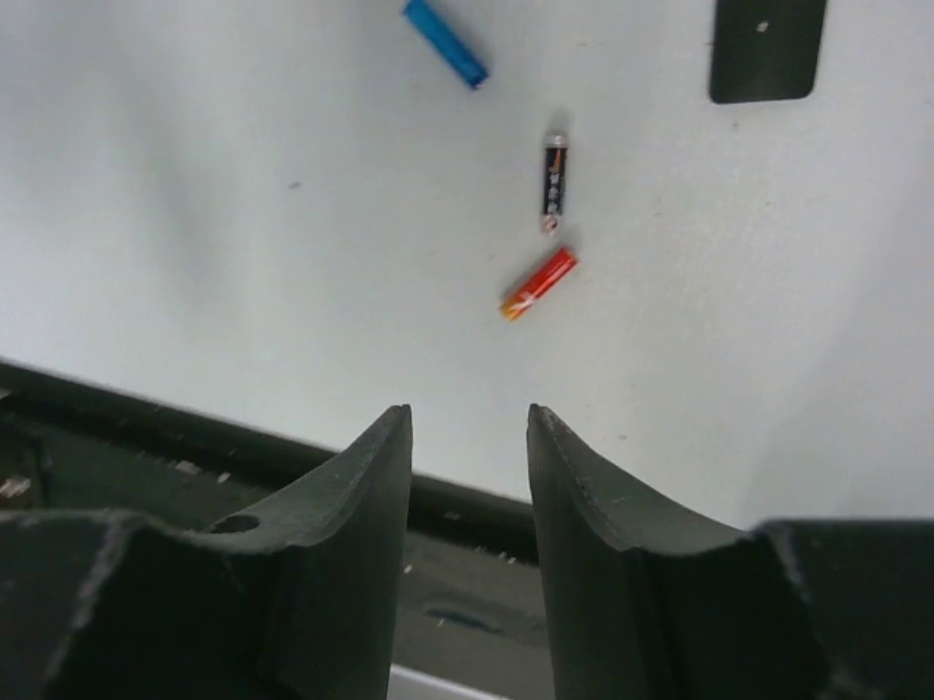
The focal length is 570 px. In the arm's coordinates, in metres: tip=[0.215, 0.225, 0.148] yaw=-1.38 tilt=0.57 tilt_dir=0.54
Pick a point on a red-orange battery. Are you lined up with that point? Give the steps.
Red-orange battery: pixel (562, 261)
Going straight down, the gripper lands at: (531, 297)
Gap right in the picture ≈ 0.015 m
Gap up in the picture ≈ 0.018 m
Picture right, in the arm's axes = (cos(yaw), sin(yaw)) = (cos(-1.38), sin(-1.38)) = (0.190, -0.982)
Picture up, in the arm's axes = (-sin(yaw), cos(yaw)) = (0.982, 0.190)
Move = gap right · picture right + gap up · picture up = 0.015 · (0.190, -0.982) + 0.018 · (0.982, 0.190) = (0.021, -0.011) m
New position = tip + move = (0.215, 0.225) + (0.021, -0.011) = (0.236, 0.214) m
Length of the move = √(0.021² + (-0.011)²) = 0.024 m
Lined up (within 0.02 m)? 0.024 ≥ 0.02, so no
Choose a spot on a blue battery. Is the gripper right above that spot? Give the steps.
Blue battery: pixel (432, 28)
Going straight down, the gripper lands at: (531, 297)
Gap right in the picture ≈ -0.042 m
Gap up in the picture ≈ 0.112 m
Picture right, in the arm's axes = (cos(yaw), sin(yaw)) = (cos(-1.38), sin(-1.38)) = (0.190, -0.982)
Picture up, in the arm's axes = (-sin(yaw), cos(yaw)) = (0.982, 0.190)
Move = gap right · picture right + gap up · picture up = -0.042 · (0.190, -0.982) + 0.112 · (0.982, 0.190) = (0.102, 0.063) m
New position = tip + move = (0.215, 0.225) + (0.102, 0.063) = (0.317, 0.288) m
Length of the move = √(0.102² + 0.063²) = 0.120 m
Lined up (within 0.02 m)? 0.120 ≥ 0.02, so no
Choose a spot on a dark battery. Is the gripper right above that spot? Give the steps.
Dark battery: pixel (556, 145)
Going straight down, the gripper lands at: (531, 297)
Gap right in the picture ≈ 0.009 m
Gap up in the picture ≈ 0.068 m
Picture right, in the arm's axes = (cos(yaw), sin(yaw)) = (cos(-1.38), sin(-1.38)) = (0.190, -0.982)
Picture up, in the arm's axes = (-sin(yaw), cos(yaw)) = (0.982, 0.190)
Move = gap right · picture right + gap up · picture up = 0.009 · (0.190, -0.982) + 0.068 · (0.982, 0.190) = (0.068, 0.004) m
New position = tip + move = (0.215, 0.225) + (0.068, 0.004) = (0.283, 0.229) m
Length of the move = √(0.068² + 0.004²) = 0.068 m
Lined up (within 0.02 m)? 0.068 ≥ 0.02, so no
